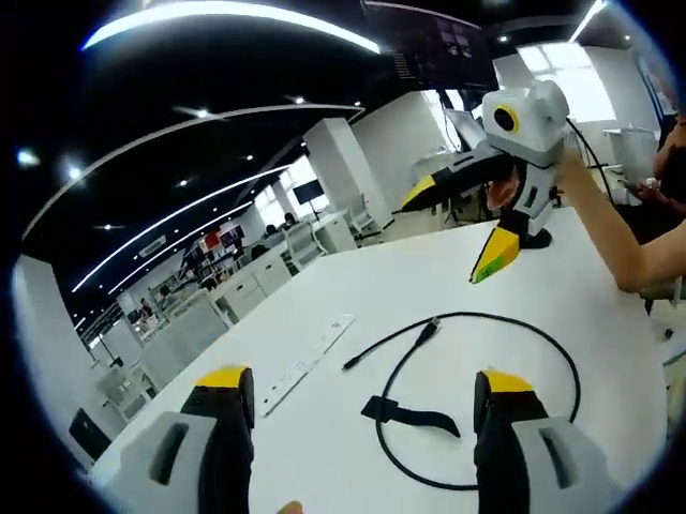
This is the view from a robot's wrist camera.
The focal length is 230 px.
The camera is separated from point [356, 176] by 3.86m.
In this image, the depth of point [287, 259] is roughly 2.56m.
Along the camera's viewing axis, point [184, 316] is 0.75m out.
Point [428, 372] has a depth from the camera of 0.28m.
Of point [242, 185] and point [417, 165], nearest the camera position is point [417, 165].
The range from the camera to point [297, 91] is 2.51m.
